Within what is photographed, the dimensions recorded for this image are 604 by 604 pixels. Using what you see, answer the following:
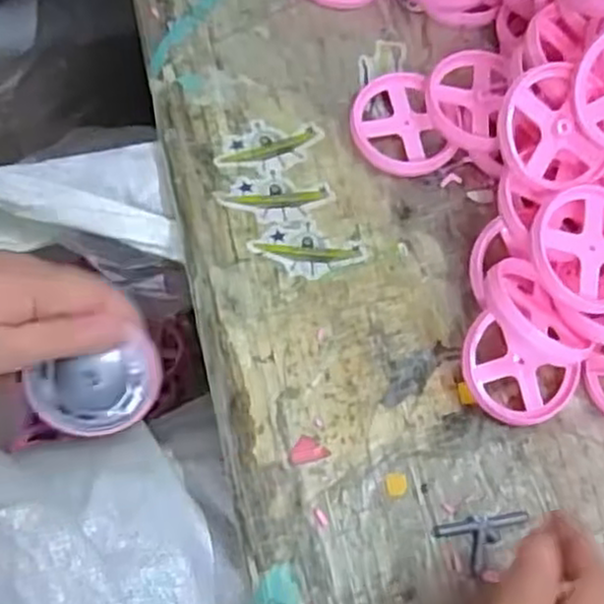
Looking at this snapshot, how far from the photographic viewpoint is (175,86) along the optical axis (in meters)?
0.444

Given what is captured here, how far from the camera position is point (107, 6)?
75.0 centimetres

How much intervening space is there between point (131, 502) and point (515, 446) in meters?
0.203

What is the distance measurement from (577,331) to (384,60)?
8.51 inches

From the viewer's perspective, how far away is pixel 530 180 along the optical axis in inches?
14.67

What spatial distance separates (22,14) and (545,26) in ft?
1.465

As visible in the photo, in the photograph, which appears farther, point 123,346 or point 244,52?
point 244,52

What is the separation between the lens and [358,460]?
14.33 inches

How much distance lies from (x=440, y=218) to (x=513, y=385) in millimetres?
105

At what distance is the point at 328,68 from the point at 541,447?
26.1 cm

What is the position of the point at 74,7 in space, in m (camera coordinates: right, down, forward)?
(-0.199, -0.261, 0.712)

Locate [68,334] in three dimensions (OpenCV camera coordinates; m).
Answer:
(-0.114, 0.017, 0.383)

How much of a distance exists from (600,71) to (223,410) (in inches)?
10.08

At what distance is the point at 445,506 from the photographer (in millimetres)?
357

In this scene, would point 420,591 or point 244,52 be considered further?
point 244,52

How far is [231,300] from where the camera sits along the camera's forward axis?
0.393 metres

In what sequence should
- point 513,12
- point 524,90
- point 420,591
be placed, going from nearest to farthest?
point 420,591 → point 524,90 → point 513,12

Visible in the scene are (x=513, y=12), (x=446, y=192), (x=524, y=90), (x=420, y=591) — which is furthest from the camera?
(x=513, y=12)

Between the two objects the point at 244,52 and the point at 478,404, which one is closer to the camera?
the point at 478,404

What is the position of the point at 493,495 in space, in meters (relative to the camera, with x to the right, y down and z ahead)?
(0.098, 0.099, 0.360)

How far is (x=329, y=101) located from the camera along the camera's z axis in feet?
1.475

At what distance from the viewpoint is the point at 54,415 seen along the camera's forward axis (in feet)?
1.320

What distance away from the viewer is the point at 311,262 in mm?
407
